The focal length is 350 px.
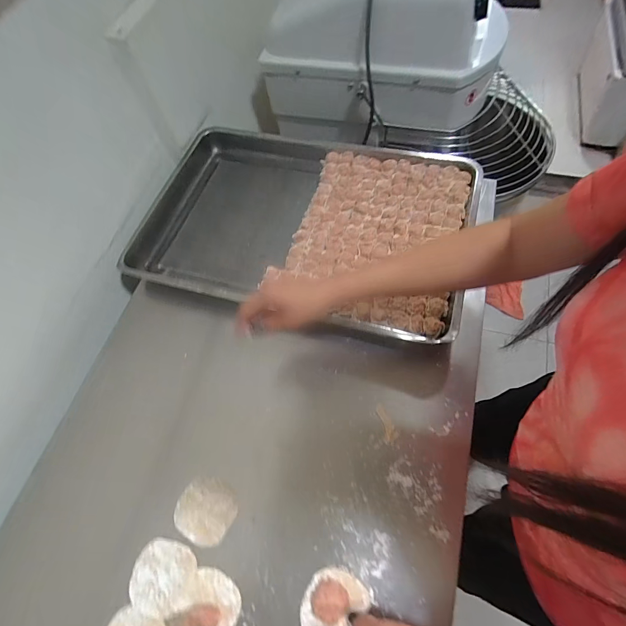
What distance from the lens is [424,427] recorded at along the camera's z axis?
19.03 inches

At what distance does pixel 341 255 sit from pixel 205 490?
16.20 inches

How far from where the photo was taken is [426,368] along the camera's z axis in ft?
1.706

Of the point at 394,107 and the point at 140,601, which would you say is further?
the point at 394,107

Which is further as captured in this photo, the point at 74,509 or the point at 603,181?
the point at 74,509

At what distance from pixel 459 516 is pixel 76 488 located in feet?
2.285

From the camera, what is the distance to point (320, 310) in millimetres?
431

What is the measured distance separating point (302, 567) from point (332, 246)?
1.542ft

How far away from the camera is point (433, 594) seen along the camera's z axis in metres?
0.398

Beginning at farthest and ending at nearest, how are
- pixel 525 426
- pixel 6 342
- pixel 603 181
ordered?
pixel 6 342 → pixel 525 426 → pixel 603 181

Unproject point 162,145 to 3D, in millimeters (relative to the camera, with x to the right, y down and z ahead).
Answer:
(-292, -327, 712)

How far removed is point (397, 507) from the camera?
1.456 ft

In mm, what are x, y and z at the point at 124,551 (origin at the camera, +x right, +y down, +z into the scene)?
(-357, 458, 671)

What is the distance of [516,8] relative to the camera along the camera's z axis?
5.716 feet

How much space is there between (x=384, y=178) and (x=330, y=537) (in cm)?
59.5

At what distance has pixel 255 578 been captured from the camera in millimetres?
428

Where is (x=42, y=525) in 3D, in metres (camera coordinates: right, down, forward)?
(-0.496, 0.393, 0.656)

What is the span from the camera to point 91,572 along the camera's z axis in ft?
2.122

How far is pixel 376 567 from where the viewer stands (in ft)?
1.367

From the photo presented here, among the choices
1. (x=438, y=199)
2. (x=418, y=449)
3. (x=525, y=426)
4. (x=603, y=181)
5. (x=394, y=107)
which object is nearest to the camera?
(x=603, y=181)

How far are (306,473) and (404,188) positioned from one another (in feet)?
1.690

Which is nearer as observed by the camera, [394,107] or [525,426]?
[525,426]

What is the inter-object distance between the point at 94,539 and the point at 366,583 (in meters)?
0.559
